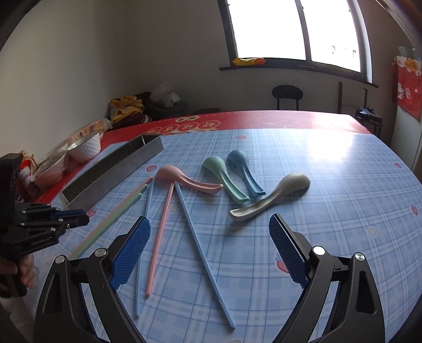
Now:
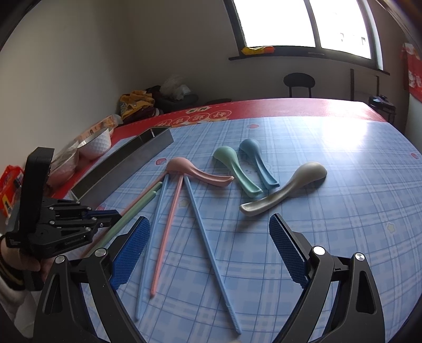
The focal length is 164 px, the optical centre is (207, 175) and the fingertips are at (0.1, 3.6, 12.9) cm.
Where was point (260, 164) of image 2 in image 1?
[247, 174]
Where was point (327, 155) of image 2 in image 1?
[311, 165]
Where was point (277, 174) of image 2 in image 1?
[263, 183]
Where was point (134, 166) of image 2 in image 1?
[126, 172]
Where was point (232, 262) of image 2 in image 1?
[223, 263]
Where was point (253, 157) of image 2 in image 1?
[241, 167]
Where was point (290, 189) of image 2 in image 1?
[276, 196]
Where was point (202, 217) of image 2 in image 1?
[193, 222]
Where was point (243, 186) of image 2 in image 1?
[231, 193]
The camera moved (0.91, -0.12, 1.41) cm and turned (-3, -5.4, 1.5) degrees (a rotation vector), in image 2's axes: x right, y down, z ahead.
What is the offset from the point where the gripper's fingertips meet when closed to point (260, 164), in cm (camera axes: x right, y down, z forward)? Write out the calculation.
Match in image 1: (247, 174)
Lens distortion: small
Corrected for the turn = (247, 174) rotated by (3, 5.4, -1.5) degrees = (264, 164)
Shift in x = 264 - 260 = 4 px, too small to triangulate
Estimated depth: about 23.5 cm
Right of the camera: about 7.8 cm
Down from the camera: about -1.6 cm
Offset = (right, down, depth) - fingertips = (7.8, -1.6, 23.5) - (0.1, 3.6, 12.9) = (7.7, -5.2, 10.6) cm
Is that point where the fingertips would close? no
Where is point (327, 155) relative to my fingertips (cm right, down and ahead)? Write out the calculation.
Match in image 1: (311, 165)
Lens distortion: too large to triangulate
Estimated depth: about 22.0 cm
Right of the camera: about 20.3 cm
Down from the camera: about -3.4 cm
Offset = (right, down, depth) - fingertips = (20.3, -3.4, 22.0) - (0.1, 3.6, 12.9) = (20.2, -7.0, 9.1) cm
Is that point where the fingertips would close? no
